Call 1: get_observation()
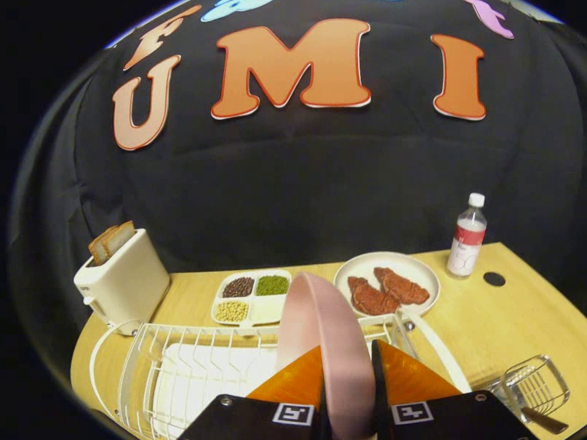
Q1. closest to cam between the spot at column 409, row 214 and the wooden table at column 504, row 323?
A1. wooden table at column 504, row 323

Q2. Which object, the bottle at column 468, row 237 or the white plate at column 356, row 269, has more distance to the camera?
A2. white plate

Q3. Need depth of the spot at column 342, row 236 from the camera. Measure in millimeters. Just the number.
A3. 558

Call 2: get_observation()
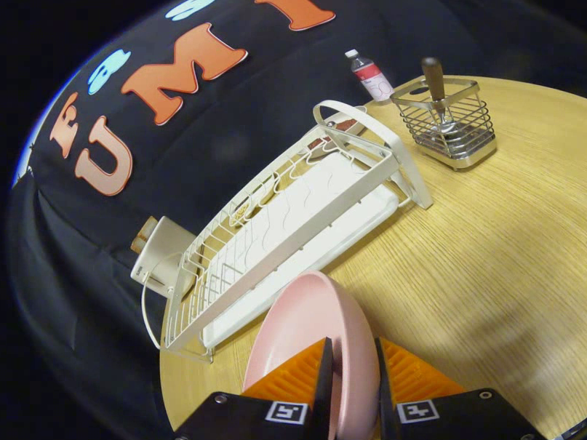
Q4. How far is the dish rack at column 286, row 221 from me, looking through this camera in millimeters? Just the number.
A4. 382

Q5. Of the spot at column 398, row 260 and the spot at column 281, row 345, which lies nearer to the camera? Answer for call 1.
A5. spot at column 281, row 345

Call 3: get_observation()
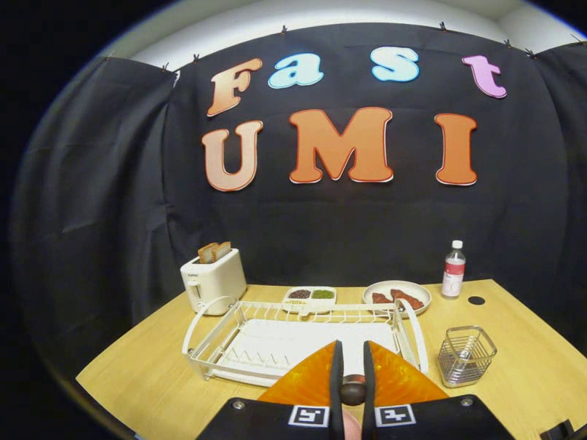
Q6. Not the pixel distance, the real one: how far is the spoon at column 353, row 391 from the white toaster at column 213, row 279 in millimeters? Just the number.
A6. 562

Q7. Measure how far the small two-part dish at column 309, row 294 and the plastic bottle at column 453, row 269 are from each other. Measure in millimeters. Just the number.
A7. 420

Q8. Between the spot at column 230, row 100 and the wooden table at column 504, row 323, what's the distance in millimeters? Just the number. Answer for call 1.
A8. 730

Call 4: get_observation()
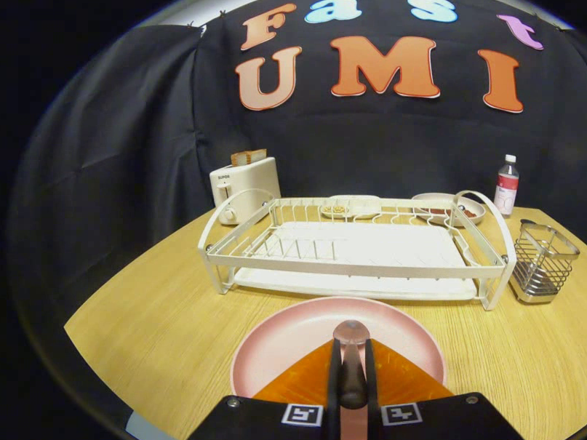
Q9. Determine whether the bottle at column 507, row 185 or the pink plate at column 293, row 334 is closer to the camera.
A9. pink plate

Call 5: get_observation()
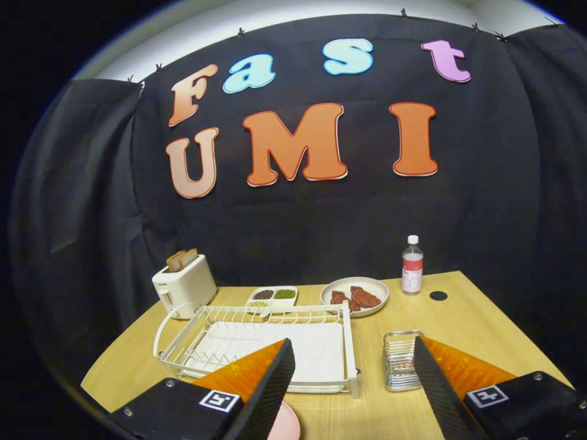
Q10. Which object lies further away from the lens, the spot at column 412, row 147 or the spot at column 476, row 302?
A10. spot at column 412, row 147

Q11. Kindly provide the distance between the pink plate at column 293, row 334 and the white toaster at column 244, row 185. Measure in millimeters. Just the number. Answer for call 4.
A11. 413

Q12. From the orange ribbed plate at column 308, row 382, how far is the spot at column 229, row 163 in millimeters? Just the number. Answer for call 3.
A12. 915

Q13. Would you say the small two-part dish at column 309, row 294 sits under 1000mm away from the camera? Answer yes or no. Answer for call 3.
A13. Yes

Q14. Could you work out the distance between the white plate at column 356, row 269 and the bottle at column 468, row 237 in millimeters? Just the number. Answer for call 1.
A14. 228

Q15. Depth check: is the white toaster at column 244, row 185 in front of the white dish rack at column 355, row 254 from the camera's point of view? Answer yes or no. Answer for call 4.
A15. No

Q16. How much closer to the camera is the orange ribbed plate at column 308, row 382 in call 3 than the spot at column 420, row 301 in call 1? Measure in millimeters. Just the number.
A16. 241

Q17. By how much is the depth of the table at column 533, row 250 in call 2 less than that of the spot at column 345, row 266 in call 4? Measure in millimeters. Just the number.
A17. 141

